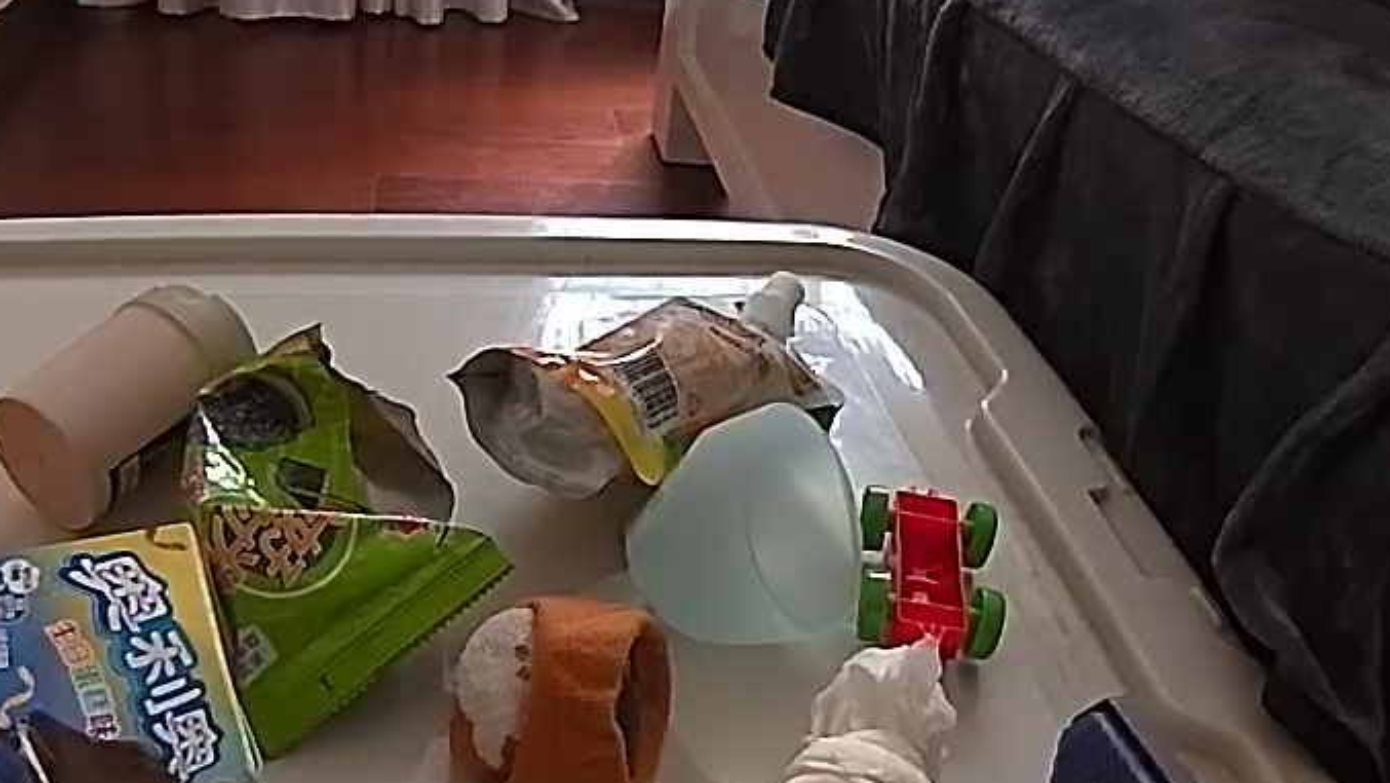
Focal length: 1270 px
If pixels are streamed from the bottom row upward, does the red toy car arrive after the brown roll?
yes
Seen from the camera, does reaching the brown roll from its right put the hand between the red toy car and the brown roll?
yes
If you removed whichever of the red toy car or the brown roll is further right in the image, which would remain?
the brown roll
Cropping slivers off the image's lower edge, which object is lost sooner, the brown roll or the red toy car?
the brown roll
